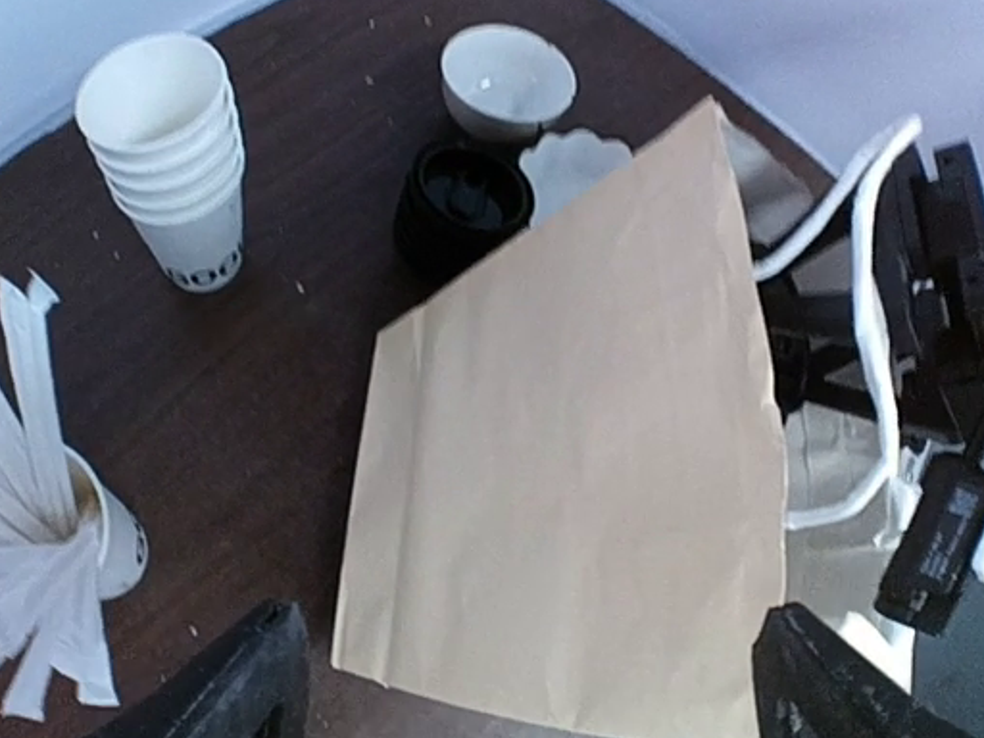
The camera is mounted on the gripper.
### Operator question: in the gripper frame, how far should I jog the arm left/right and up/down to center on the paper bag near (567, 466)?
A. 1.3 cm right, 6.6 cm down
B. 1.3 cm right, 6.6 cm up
A.

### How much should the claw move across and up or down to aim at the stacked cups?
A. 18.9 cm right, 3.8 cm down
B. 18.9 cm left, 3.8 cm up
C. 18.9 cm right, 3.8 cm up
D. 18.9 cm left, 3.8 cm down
B.

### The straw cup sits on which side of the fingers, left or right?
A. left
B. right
A.

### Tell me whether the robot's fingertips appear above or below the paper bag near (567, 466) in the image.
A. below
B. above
A.

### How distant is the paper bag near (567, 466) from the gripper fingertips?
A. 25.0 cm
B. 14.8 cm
B.

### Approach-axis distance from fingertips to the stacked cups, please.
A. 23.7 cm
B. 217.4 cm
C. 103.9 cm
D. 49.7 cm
A.

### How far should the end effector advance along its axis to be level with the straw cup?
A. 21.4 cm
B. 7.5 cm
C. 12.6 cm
C.

